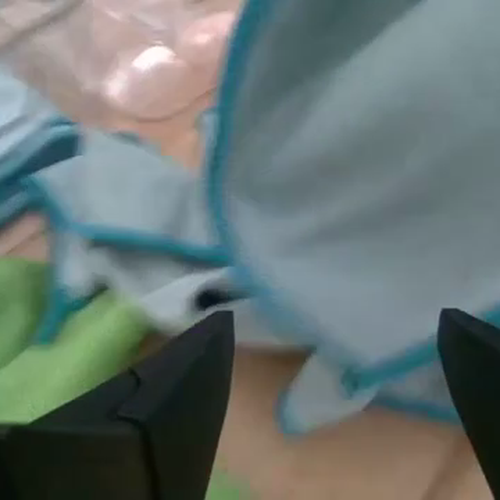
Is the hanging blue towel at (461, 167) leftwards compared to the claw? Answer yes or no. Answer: no
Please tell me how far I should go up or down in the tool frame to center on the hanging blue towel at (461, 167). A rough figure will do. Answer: up 3 cm
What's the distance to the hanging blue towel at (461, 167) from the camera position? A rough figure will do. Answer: 14 cm
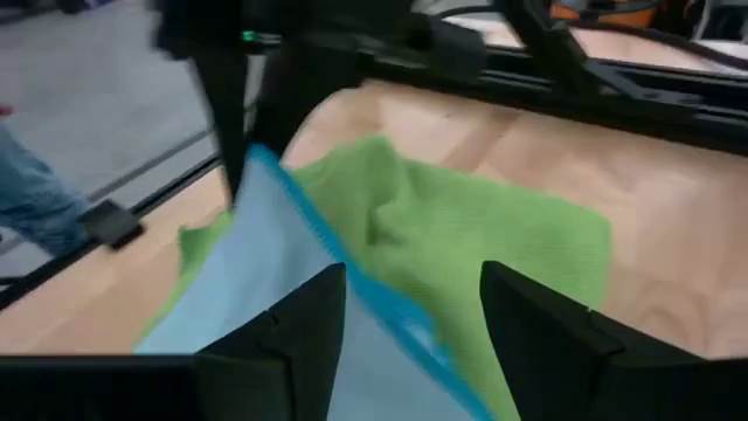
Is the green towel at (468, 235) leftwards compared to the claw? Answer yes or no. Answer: no
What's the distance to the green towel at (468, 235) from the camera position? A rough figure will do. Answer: 20 cm
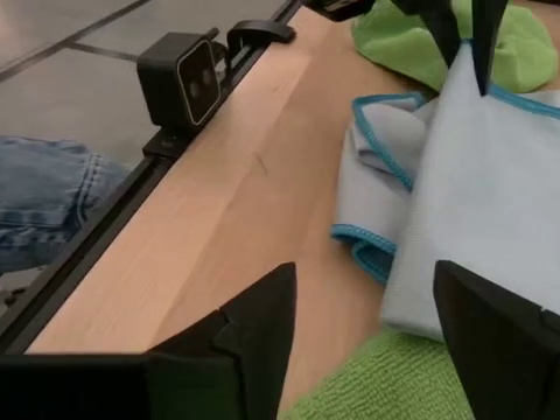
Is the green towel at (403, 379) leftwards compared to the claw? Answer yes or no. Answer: no
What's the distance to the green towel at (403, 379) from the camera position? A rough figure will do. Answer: 13 cm
